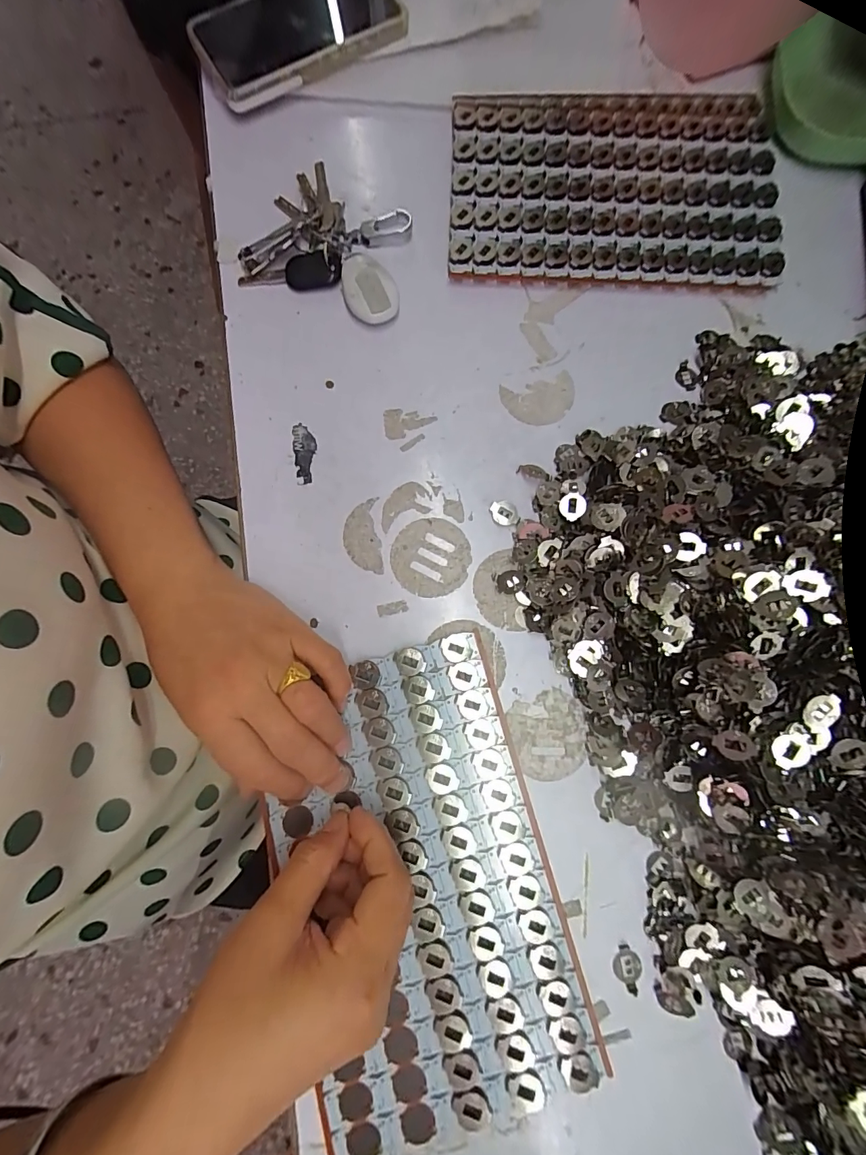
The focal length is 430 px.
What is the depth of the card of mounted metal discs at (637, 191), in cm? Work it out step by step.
Edges: (450, 189), (778, 189)
Actual size ~ 25.8 cm
Apparent size = 778 - 450 = 328 px
Depth = focal length * actual size / apparent size = 430 * 25.8 / 328 = 33.8 cm
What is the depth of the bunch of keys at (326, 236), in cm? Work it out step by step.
Edges: (237, 255), (398, 305)
Actual size ~ 12.9 cm
Apparent size = sqrt((398 - 237)**2 + (305 - 255)**2) = 169 px
Depth = focal length * actual size / apparent size = 430 * 12.9 / 169 = 32.8 cm
